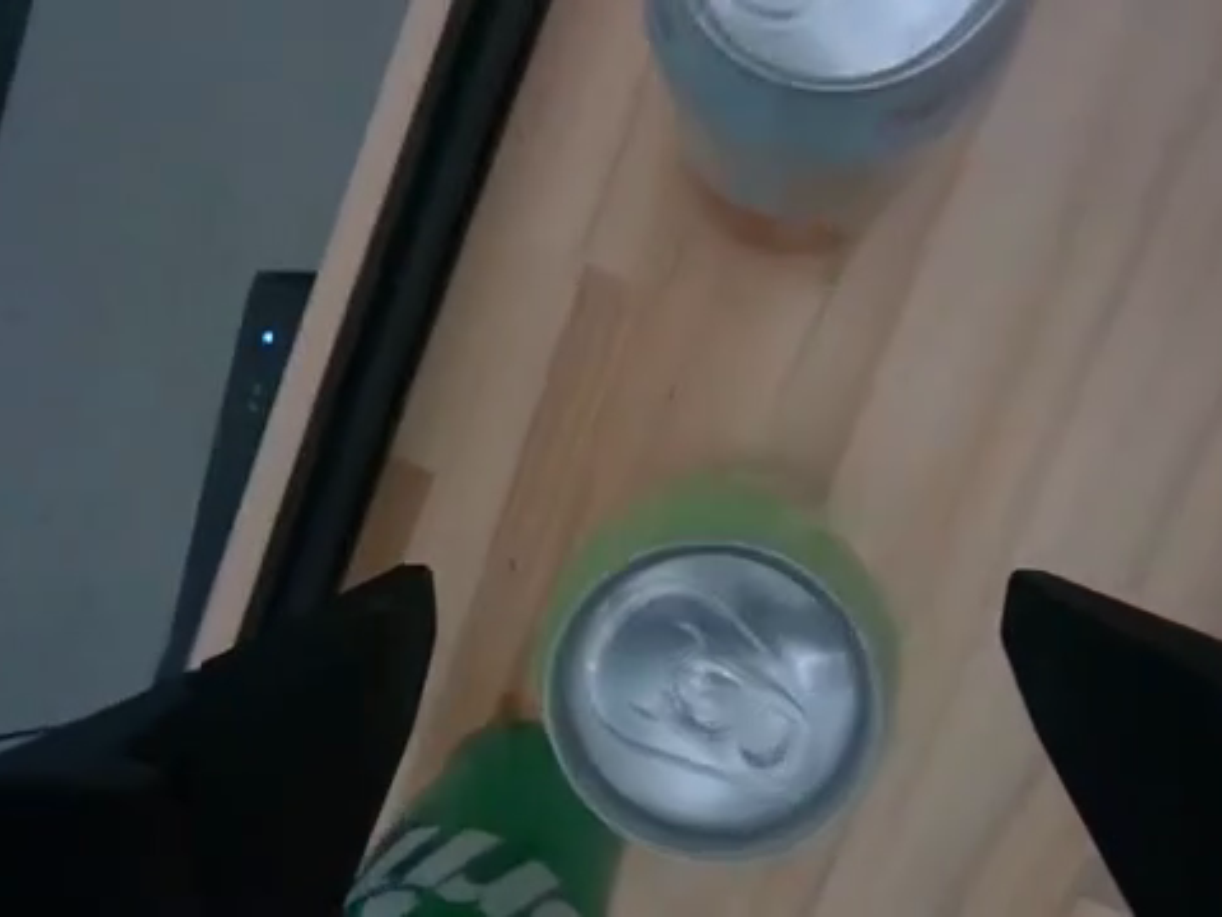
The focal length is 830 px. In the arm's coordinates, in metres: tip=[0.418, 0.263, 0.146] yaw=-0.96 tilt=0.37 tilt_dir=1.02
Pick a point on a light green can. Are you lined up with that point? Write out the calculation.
Light green can: pixel (714, 689)
Going straight down, the gripper lands at: (737, 590)
Offset right in the image ≈ -0.005 m
Offset up in the image ≈ -0.015 m
Image right, in the arm's axes = (cos(yaw), sin(yaw)) = (cos(-0.96), sin(-0.96)) = (0.574, -0.819)
Image up, in the arm's axes = (-sin(yaw), cos(yaw)) = (0.819, 0.574)
Move = offset right × image right + offset up × image up = -0.005 × (0.574, -0.819) + (-0.015) × (0.819, 0.574) = (-0.015, -0.005) m
Target = tip + move = (0.418, 0.263) + (-0.015, -0.005) = (0.403, 0.258) m
Distance to move = √((-0.015)² + (-0.005)²) = 0.016 m
Lined up (within 0.02 m)? 0.016 < 0.02, so yes
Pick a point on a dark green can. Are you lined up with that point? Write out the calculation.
Dark green can: pixel (474, 854)
Going straight down, the gripper lands at: (737, 590)
Offset right in the image ≈ -0.059 m
Offset up in the image ≈ -0.065 m
Image right, in the arm's axes = (cos(yaw), sin(yaw)) = (cos(-0.96), sin(-0.96)) = (0.574, -0.819)
Image up, in the arm's axes = (-sin(yaw), cos(yaw)) = (0.819, 0.574)
Move = offset right × image right + offset up × image up = -0.059 × (0.574, -0.819) + (-0.065) × (0.819, 0.574) = (-0.087, 0.011) m
Target = tip + move = (0.418, 0.263) + (-0.087, 0.011) = (0.331, 0.274) m
Distance to move = √((-0.087)² + 0.011²) = 0.088 m
Lined up (within 0.02 m)? 0.088 ≥ 0.02, so no
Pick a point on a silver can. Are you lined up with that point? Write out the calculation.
Silver can: pixel (828, 80)
Going straight down, the gripper lands at: (737, 590)
Offset right in the image ≈ 0.014 m
Offset up in the image ≈ 0.081 m
Image right, in the arm's axes = (cos(yaw), sin(yaw)) = (cos(-0.96), sin(-0.96)) = (0.574, -0.819)
Image up, in the arm's axes = (-sin(yaw), cos(yaw)) = (0.819, 0.574)
Move = offset right × image right + offset up × image up = 0.014 × (0.574, -0.819) + 0.081 × (0.819, 0.574) = (0.074, 0.035) m
Target = tip + move = (0.418, 0.263) + (0.074, 0.035) = (0.492, 0.298) m
Distance to move = √(0.074² + 0.035²) = 0.082 m
Lined up (within 0.02 m)? 0.082 ≥ 0.02, so no
